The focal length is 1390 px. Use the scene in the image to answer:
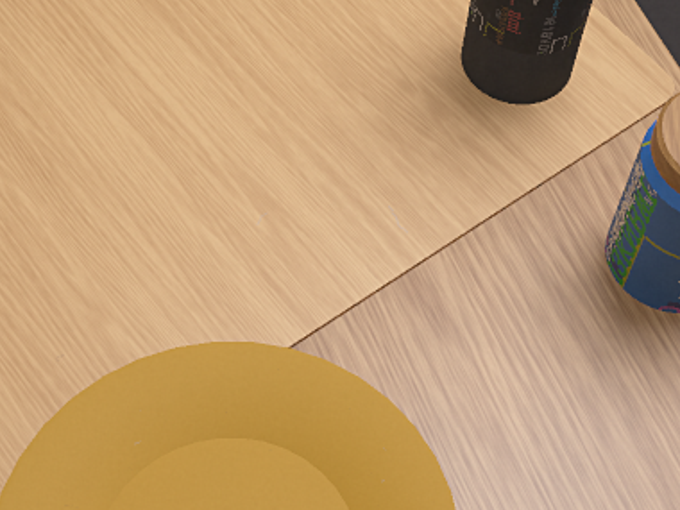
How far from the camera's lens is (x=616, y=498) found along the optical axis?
2.008 feet

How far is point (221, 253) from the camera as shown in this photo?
66.7 centimetres

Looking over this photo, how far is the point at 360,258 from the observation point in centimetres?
66.9

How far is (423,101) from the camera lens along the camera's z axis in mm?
722

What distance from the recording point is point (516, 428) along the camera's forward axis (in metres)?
0.628

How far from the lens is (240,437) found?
2.009 feet

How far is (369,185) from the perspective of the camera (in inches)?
27.26

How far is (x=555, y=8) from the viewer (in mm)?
662

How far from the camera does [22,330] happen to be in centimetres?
64.1
